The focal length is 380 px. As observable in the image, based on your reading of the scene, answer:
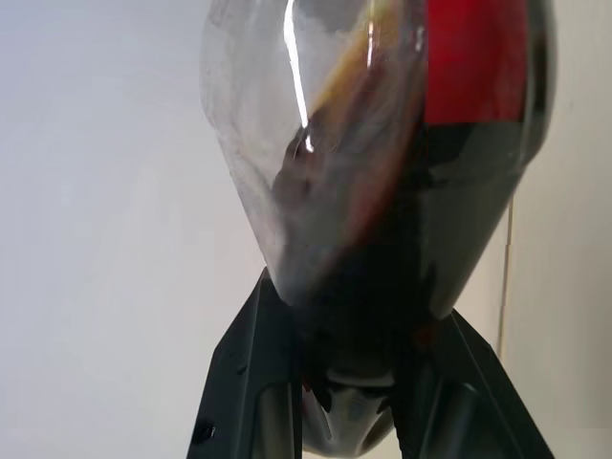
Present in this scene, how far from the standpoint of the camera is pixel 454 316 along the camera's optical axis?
0.254 feet

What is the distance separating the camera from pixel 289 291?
0.221 feet

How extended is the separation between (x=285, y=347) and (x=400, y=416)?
27 millimetres

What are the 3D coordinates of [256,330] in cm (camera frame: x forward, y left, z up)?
(6.8, 0.8, -1.8)

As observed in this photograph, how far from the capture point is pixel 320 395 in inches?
2.87

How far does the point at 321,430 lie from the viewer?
82mm

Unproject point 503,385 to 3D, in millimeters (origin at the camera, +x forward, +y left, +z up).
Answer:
(65, -35, -27)

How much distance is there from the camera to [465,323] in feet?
0.250

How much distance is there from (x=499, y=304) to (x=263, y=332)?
0.722 feet

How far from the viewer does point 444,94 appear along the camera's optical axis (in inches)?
2.46

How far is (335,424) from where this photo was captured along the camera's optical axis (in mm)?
79

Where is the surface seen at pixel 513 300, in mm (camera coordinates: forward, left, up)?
(233, -130, -42)

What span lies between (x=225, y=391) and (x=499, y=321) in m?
0.225

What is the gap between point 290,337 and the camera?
68mm

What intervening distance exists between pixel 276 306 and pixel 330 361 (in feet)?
0.048

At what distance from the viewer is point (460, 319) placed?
7.7 centimetres
